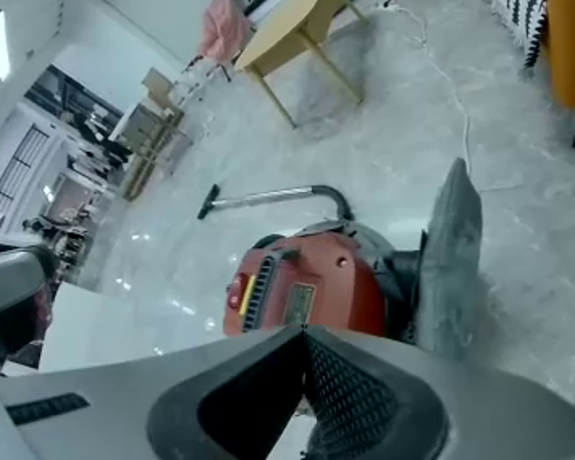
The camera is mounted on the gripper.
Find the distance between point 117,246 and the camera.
341.7 cm
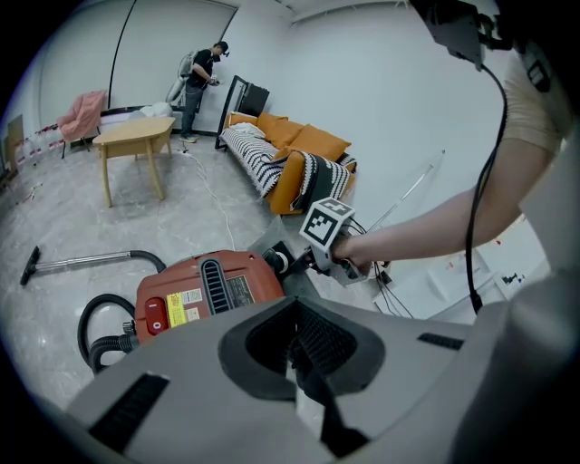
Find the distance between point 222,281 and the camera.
17.6 cm
